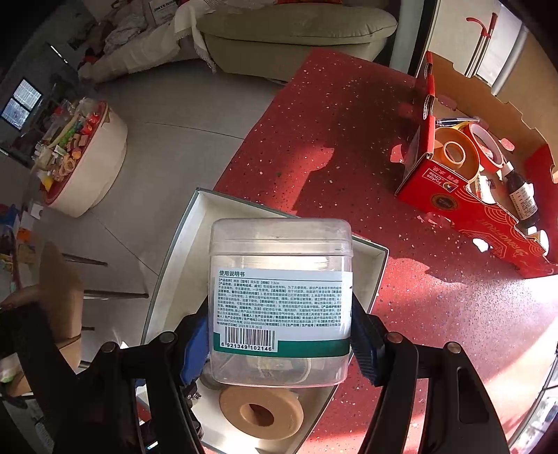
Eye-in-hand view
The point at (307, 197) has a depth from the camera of 9.4 inches.
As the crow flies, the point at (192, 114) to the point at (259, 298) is 52.2 inches.
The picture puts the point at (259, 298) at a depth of 3.3 inches.
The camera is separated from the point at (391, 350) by 2.5 inches.
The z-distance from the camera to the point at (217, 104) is 40.3 inches.
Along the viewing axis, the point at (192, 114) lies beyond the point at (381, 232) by 32.5 inches.
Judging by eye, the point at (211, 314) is 3.4 inches from the camera.
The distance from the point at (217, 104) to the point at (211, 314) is 50.3 inches.
